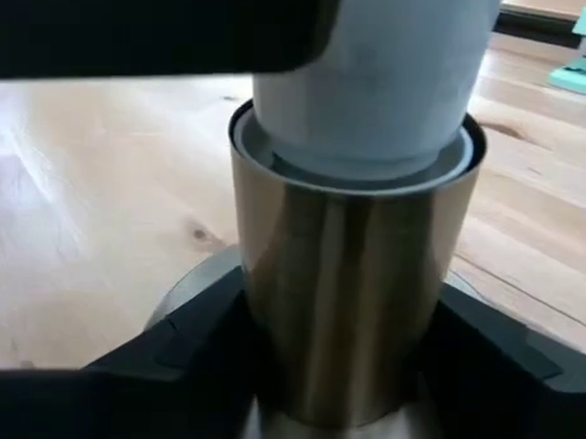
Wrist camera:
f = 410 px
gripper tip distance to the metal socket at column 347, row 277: 0.046 m.
